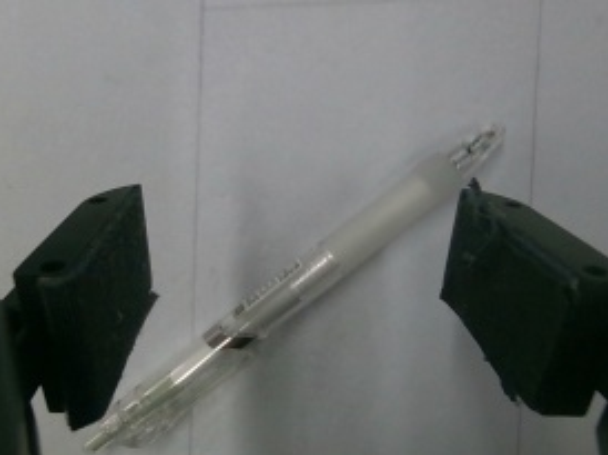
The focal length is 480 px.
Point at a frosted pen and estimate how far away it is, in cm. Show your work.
Pixel: (154, 407)
Edges: (105, 444), (500, 128)
Size in pixels = sqrt((500 - 105)^2 + (444 - 128)^2) = 506 px
True size ≈ 14.7 cm
Distance from the camera = focal length * true size / size in pixels = 480 * 14.7 / 506 = 13.9 cm
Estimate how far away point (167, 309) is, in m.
0.148
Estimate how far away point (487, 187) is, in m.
0.130
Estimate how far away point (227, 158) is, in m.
0.142
